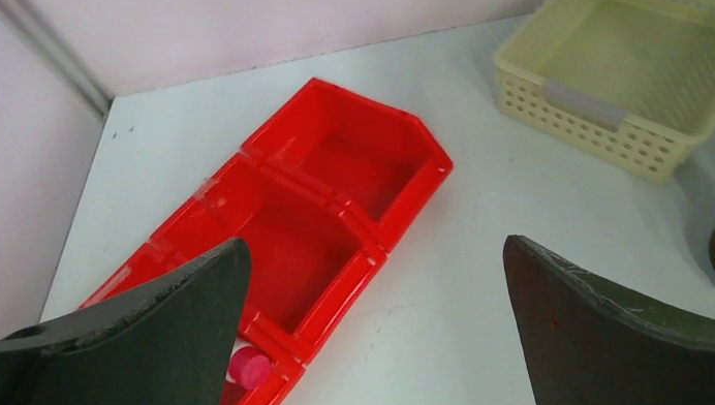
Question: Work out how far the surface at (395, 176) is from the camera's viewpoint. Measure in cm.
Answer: Approx. 49.2 cm.

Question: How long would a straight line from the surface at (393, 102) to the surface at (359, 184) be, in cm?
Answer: Approx. 13.3 cm.

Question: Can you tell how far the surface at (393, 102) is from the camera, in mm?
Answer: Approx. 563 mm.

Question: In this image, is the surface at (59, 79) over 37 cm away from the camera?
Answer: Yep.

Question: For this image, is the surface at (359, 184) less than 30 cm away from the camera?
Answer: Nope.

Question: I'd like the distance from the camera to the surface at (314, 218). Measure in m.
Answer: Approx. 0.436 m.

